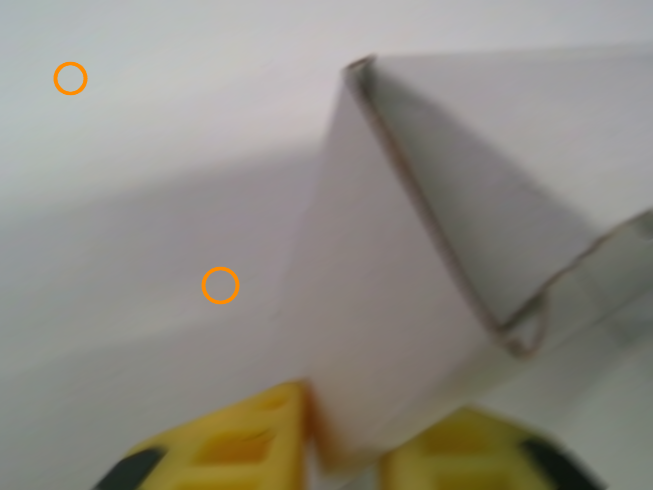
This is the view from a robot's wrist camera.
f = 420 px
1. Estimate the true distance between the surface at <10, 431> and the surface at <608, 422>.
roughly 20.6cm
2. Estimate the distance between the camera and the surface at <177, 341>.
roughly 14.3cm
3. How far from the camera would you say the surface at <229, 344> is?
roughly 14.6cm
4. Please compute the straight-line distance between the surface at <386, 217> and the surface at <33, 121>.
roughly 18.2cm
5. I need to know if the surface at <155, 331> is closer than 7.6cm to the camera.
no
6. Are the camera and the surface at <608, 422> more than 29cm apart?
no
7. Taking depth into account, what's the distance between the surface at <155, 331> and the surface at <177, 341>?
roughly 0.8cm
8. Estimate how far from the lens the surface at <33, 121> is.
roughly 17.6cm
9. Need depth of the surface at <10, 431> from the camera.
roughly 12.0cm
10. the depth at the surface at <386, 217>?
roughly 6.3cm
